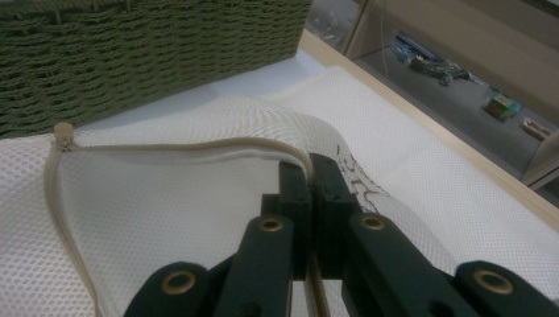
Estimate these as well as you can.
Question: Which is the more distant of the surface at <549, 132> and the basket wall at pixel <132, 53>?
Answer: The surface at <549, 132>

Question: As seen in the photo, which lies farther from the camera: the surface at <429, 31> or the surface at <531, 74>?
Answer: The surface at <429, 31>

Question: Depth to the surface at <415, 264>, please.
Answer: 57mm

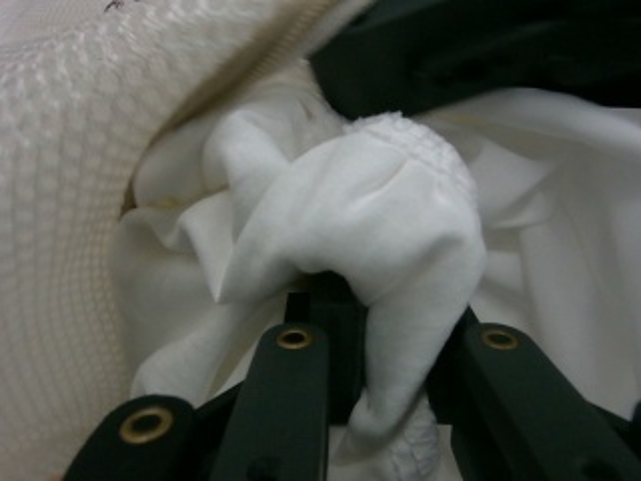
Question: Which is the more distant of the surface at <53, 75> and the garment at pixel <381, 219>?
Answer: The surface at <53, 75>

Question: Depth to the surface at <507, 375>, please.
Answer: 62mm

